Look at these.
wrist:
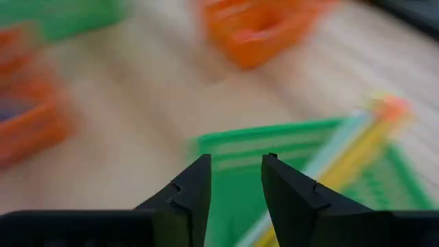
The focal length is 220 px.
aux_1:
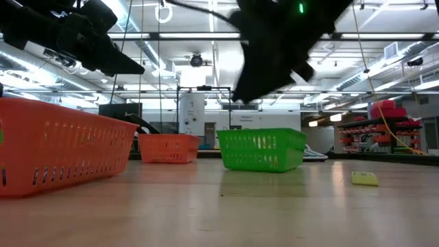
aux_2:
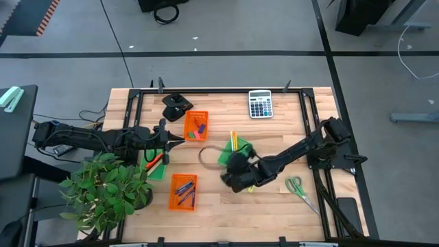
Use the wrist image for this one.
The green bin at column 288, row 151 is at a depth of 198 millimetres.
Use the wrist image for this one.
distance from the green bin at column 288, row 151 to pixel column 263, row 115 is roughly 60 millimetres
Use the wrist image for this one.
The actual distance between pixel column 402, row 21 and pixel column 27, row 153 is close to 522 millimetres.
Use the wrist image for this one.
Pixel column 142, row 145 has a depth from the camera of 218 millimetres.
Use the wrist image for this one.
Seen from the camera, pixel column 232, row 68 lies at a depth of 282 millimetres.
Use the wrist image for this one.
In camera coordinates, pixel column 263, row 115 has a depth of 246 millimetres.
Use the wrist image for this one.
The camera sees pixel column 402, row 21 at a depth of 349 millimetres.
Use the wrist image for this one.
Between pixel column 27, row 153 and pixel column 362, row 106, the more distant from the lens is pixel column 362, row 106.
